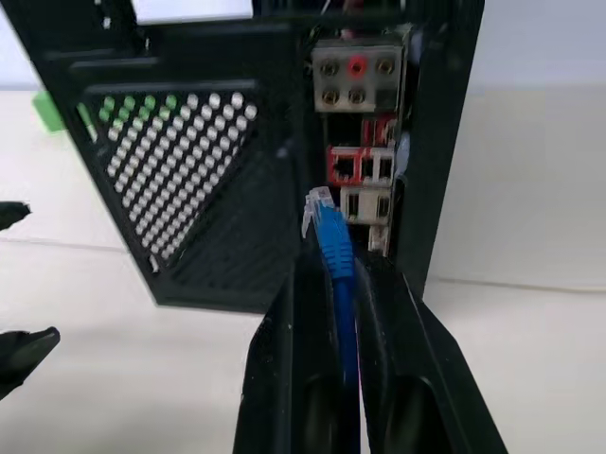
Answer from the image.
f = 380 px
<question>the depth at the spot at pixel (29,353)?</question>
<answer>Looking through the camera, the spot at pixel (29,353) is about 17.4 centimetres away.</answer>
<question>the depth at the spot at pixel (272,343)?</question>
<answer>Looking through the camera, the spot at pixel (272,343) is about 6.5 centimetres away.</answer>
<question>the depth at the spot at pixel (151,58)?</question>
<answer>Looking through the camera, the spot at pixel (151,58) is about 15.8 centimetres away.</answer>
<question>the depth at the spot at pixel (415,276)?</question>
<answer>Looking through the camera, the spot at pixel (415,276) is about 22.2 centimetres away.</answer>
